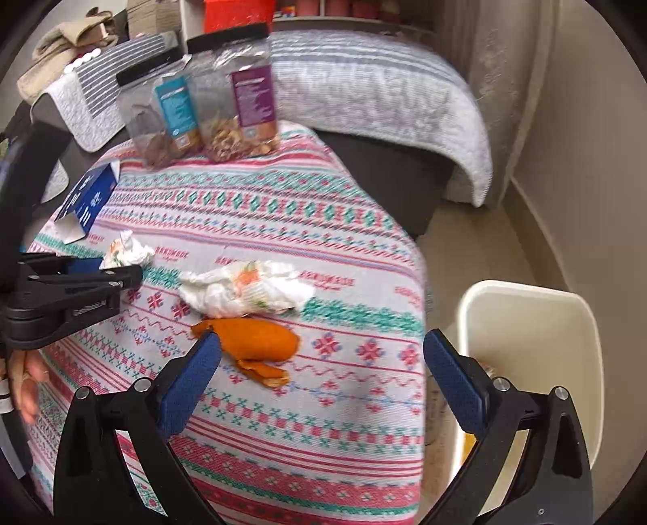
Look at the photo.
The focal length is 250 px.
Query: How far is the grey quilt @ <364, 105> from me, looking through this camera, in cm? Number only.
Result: 28
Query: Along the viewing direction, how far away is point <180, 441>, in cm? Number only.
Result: 11
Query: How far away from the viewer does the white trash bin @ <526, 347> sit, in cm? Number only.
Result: 25
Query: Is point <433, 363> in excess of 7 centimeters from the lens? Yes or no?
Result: yes
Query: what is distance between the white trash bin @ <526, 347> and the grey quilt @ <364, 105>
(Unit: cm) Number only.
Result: 40
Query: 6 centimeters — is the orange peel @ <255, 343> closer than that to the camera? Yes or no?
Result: no
